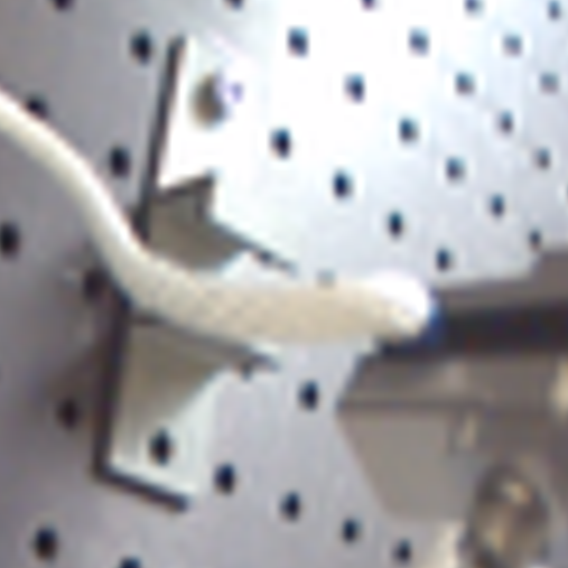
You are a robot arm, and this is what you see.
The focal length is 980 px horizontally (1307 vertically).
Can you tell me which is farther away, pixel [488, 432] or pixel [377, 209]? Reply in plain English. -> Pixel [377, 209] is deeper.
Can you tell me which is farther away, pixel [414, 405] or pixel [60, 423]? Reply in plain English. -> Pixel [60, 423] is deeper.
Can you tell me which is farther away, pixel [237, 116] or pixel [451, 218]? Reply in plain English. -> Pixel [451, 218] is deeper.
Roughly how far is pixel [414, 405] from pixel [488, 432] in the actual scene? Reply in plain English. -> Best guess: 12 millimetres.
